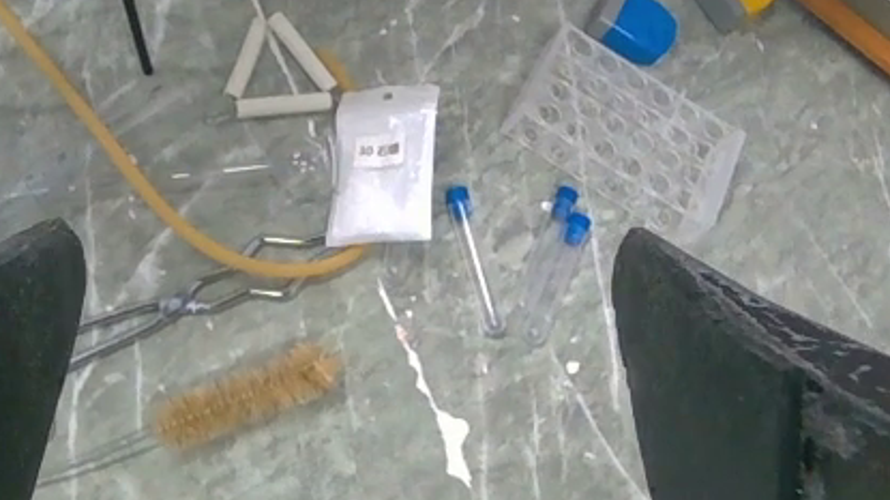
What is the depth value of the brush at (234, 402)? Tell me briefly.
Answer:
Roughly 43.7 cm.
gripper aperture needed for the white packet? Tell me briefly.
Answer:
5.5 cm
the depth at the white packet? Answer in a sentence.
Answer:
It's 49.1 cm away.
